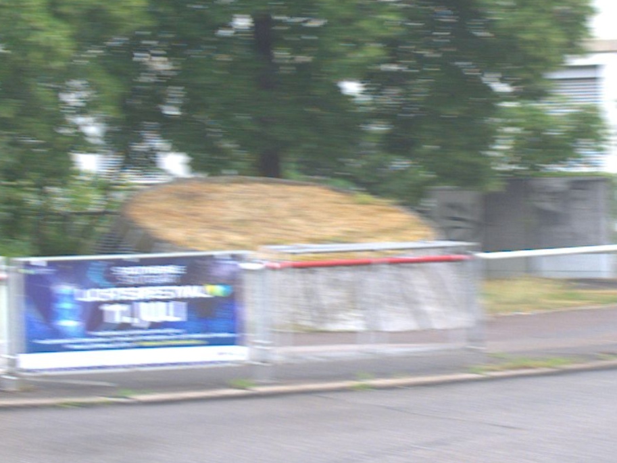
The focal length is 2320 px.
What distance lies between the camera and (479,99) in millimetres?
31664

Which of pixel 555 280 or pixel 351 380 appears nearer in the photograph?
pixel 351 380

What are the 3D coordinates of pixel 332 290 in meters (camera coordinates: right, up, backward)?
(0.24, -0.59, -23.33)

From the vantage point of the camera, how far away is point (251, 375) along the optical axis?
18453 mm

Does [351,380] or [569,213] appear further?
[569,213]

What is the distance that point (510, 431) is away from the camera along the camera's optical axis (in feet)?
47.8

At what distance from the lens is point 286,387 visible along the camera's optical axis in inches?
723

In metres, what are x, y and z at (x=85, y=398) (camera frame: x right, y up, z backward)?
(-1.72, -1.28, -17.86)

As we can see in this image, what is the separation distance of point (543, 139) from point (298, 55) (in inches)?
212

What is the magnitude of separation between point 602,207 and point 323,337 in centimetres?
1283

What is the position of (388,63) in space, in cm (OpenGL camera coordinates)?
(105, 218, -3022)

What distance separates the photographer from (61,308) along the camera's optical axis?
1824 centimetres

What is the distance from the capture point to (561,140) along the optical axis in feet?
116

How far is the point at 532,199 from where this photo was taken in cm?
3447

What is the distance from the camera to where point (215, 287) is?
733 inches

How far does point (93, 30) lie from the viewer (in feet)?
89.5

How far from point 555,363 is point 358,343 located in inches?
95.6

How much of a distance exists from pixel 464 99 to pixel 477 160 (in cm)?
86

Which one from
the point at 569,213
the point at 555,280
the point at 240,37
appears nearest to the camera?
the point at 555,280

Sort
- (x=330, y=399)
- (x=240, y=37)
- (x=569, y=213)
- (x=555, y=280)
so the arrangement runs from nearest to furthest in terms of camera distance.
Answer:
1. (x=330, y=399)
2. (x=555, y=280)
3. (x=240, y=37)
4. (x=569, y=213)

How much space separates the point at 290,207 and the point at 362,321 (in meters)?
2.54

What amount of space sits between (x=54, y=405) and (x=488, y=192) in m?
17.9

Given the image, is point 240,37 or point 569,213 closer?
point 240,37
